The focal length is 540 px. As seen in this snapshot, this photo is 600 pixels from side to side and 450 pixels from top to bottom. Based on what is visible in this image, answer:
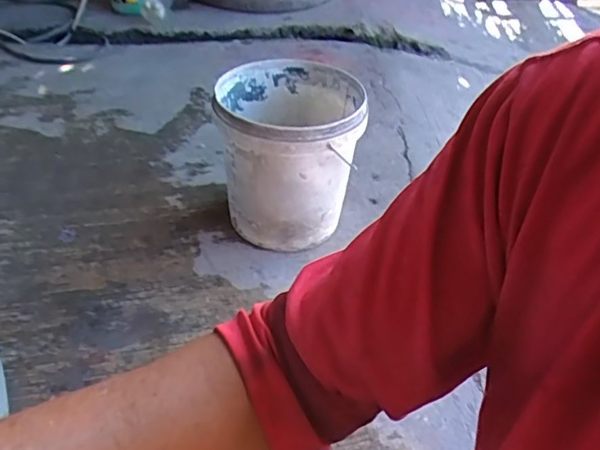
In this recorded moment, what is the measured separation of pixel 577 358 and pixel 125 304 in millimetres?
923

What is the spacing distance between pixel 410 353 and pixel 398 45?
2036 mm

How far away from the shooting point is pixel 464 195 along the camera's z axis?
279mm

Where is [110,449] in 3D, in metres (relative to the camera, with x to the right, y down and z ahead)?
(-0.093, 0.110, 0.265)

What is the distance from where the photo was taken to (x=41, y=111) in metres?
1.521

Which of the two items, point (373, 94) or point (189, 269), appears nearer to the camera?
point (189, 269)

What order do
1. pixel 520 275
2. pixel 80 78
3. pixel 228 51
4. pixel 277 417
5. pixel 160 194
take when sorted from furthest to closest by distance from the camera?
pixel 228 51 → pixel 80 78 → pixel 160 194 → pixel 277 417 → pixel 520 275

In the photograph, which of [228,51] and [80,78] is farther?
[228,51]

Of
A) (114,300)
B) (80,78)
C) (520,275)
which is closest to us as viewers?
(520,275)

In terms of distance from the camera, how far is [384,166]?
1412mm

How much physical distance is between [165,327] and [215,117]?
1.312 ft

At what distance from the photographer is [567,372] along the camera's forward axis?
24.0 cm

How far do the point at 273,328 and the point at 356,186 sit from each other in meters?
1.047

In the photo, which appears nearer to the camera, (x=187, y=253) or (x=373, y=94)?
(x=187, y=253)

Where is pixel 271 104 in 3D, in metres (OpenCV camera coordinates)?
(-0.062, -0.264, 1.192)

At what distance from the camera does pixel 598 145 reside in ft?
0.762

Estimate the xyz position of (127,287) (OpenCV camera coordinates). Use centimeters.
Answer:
(-34.0, 12.3, 106.5)

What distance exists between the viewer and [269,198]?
1062mm

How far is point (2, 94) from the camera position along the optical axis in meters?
1.580

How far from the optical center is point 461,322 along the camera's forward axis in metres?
0.298

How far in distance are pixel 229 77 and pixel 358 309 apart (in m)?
0.895

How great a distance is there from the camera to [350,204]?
4.315ft

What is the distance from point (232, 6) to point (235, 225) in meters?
1.202
